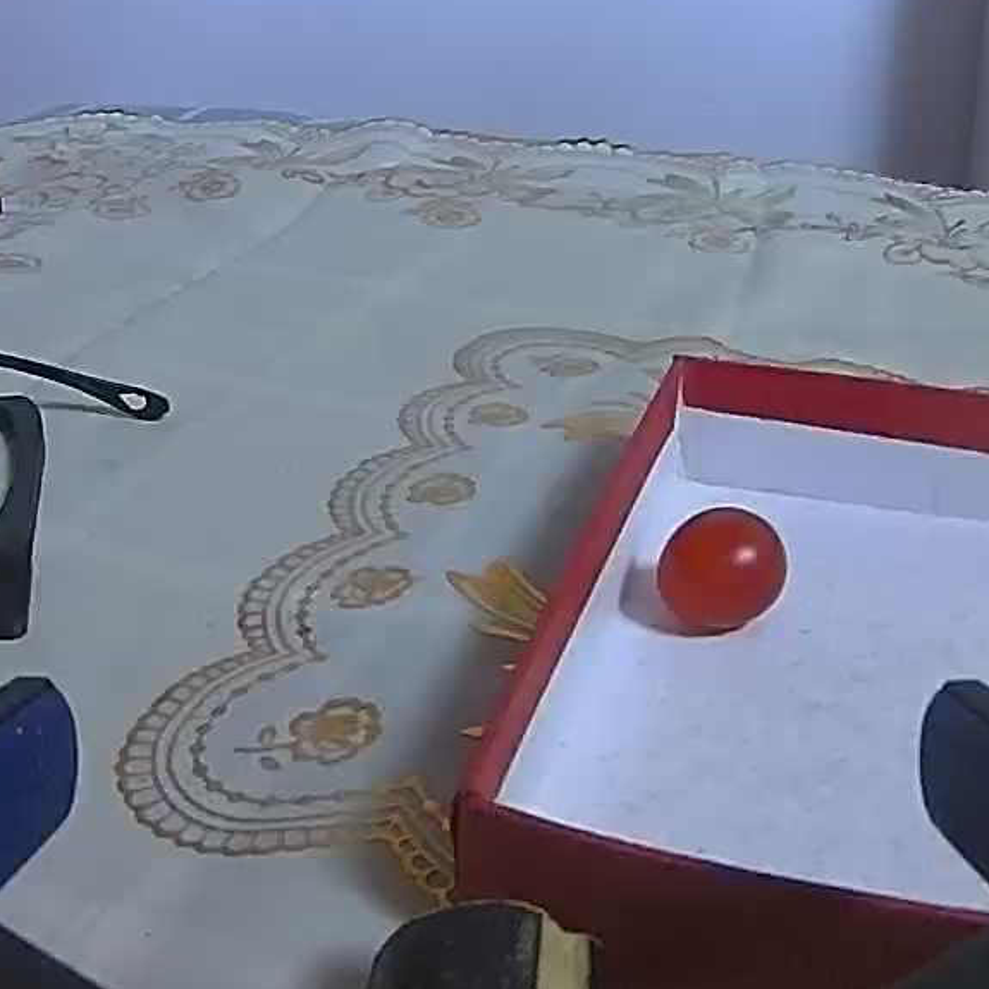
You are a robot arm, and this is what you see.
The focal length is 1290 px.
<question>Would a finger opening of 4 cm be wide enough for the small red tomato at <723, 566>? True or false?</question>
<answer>true</answer>
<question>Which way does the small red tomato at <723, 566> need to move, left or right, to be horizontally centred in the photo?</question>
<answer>left</answer>
